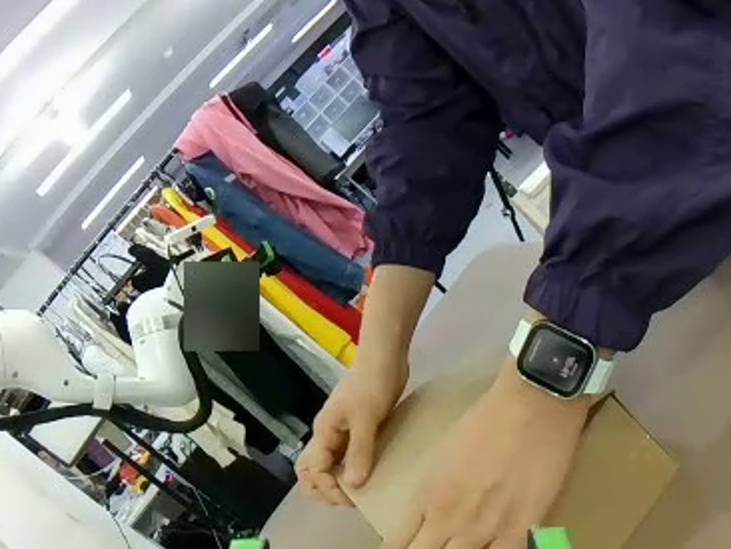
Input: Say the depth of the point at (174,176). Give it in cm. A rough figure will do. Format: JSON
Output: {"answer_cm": 215}
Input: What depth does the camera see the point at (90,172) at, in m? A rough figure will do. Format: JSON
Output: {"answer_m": 5.85}
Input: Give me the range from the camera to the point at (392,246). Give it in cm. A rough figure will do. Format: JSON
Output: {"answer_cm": 71}
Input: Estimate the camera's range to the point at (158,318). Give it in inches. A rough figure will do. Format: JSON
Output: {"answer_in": 41}
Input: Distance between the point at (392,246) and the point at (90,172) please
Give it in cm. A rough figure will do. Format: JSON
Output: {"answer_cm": 573}
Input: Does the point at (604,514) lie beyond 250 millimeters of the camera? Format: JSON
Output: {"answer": true}
